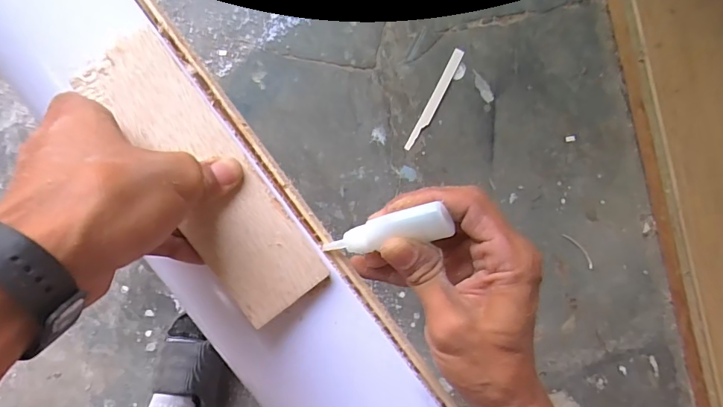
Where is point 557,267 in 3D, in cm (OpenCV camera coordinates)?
(44.4, 14.4, 97.5)

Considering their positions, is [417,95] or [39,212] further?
[417,95]

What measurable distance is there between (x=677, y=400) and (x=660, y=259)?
0.335m

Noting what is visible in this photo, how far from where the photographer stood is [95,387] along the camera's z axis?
2.684 ft

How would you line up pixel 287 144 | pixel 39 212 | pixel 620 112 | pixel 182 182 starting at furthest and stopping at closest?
pixel 620 112, pixel 287 144, pixel 182 182, pixel 39 212

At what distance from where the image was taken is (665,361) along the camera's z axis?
0.993 m

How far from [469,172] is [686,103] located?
1.655 feet

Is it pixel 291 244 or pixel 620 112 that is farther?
pixel 620 112

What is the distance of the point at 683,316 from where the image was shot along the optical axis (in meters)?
0.968

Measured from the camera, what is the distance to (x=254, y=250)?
0.836ft

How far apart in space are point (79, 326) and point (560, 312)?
3.275 feet

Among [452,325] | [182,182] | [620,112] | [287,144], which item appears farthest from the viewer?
[620,112]

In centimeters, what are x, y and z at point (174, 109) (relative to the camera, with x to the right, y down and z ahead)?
(-10.8, -5.5, 25.0)

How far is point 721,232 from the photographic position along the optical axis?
3.123ft

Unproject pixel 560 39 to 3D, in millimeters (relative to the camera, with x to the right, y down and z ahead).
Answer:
(453, -373, 981)

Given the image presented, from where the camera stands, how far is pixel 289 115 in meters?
0.874

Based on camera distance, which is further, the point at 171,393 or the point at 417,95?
the point at 417,95

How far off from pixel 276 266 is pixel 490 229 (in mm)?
125

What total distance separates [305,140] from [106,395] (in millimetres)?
621

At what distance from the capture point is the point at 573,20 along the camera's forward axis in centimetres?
97.0

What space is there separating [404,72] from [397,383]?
2.471 ft

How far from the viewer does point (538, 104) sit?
990mm

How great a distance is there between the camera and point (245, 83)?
2.849ft
